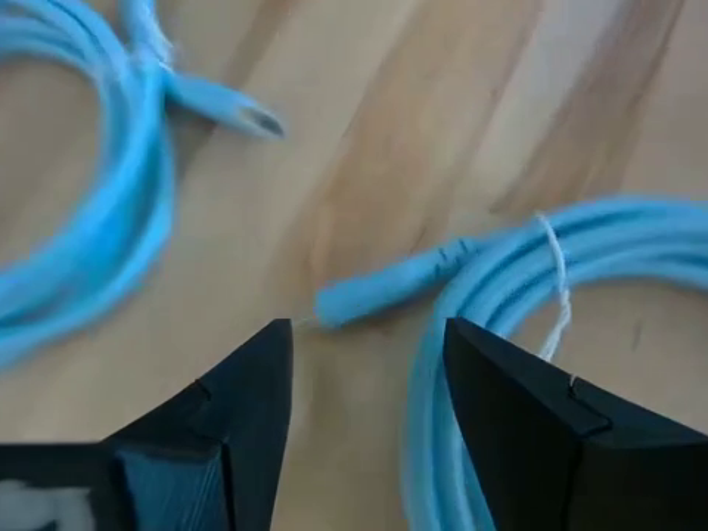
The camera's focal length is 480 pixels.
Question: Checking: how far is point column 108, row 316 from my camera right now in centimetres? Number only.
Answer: 14.4

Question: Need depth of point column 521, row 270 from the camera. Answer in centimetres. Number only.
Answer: 12.2

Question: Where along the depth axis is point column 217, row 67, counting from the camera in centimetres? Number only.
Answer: 17.6

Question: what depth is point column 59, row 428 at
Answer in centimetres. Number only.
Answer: 13.3

